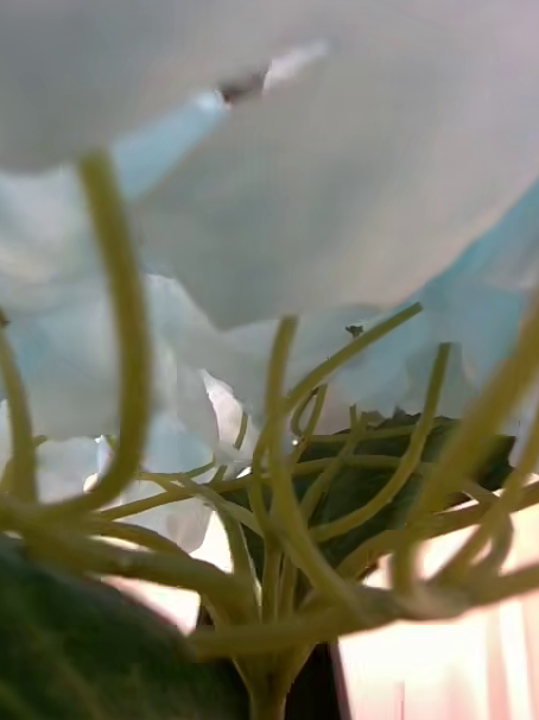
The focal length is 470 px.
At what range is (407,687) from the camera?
30.4 cm

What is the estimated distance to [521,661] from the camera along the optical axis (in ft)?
1.002

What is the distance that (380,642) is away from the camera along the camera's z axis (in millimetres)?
315

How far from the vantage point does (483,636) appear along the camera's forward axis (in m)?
0.307

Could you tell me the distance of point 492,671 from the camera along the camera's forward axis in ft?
0.966

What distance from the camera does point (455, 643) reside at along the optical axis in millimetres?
313

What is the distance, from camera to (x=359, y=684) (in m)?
0.304

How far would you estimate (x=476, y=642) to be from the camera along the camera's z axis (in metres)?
0.311

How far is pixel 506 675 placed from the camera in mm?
288
